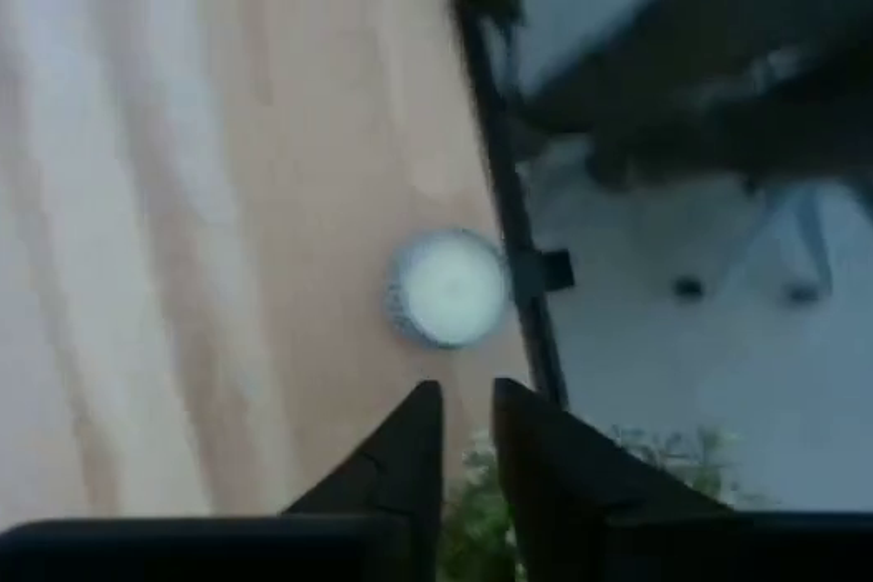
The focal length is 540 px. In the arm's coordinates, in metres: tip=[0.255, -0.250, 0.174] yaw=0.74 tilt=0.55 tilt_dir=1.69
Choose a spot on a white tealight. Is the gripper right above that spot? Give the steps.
White tealight: pixel (448, 286)
Spot straight below the gripper: (319, 371)
Error right in the image ≈ 0.064 m
Error up in the image ≈ 0.045 m
Image right, in the arm's axes = (cos(yaw), sin(yaw)) = (cos(0.74), sin(0.74)) = (0.738, 0.674)
Image up, in the arm's axes = (-sin(yaw), cos(yaw)) = (-0.674, 0.738)
Move = error right × image right + error up × image up = 0.064 × (0.738, 0.674) + 0.045 × (-0.674, 0.738) = (0.017, 0.076) m
New position = tip + move = (0.255, -0.250) + (0.017, 0.076) = (0.272, -0.174) m
Distance to move = √(0.017² + 0.076²) = 0.078 m
Lined up (within 0.02 m)? 0.078 ≥ 0.02, so no
